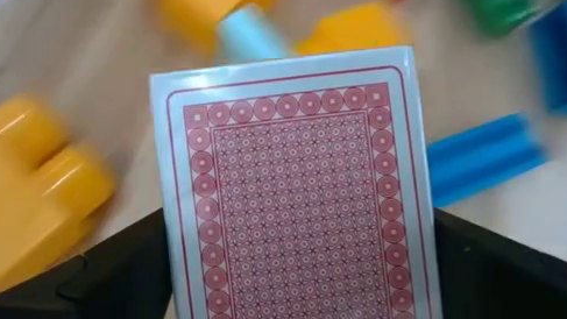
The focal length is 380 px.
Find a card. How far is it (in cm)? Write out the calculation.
Pixel: (300, 208)
Edges: (168, 235), (430, 204)
Size in pixels = √((430 - 168)² + (235 - 204)²) = 264 px
Actual size ≈ 6.2 cm
Depth = focal length · actual size / size in pixels = 380 · 6.2 / 264 = 8.9 cm
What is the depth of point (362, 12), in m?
0.194
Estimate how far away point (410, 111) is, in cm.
9.1
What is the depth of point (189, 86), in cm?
8.9
